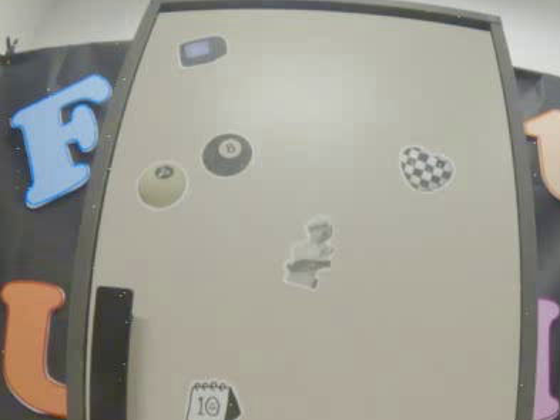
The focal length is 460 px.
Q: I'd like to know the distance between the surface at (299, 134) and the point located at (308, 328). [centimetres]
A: approximately 21.5 cm
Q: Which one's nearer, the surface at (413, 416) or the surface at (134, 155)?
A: the surface at (413, 416)
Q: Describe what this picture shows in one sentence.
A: A pale, dark-framed panel carries several stickers, including pool balls, a checkered heart and a calendar page, with large colorful letters on a black backing at either side.
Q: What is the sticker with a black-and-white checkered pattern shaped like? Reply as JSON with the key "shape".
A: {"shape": "heart"}
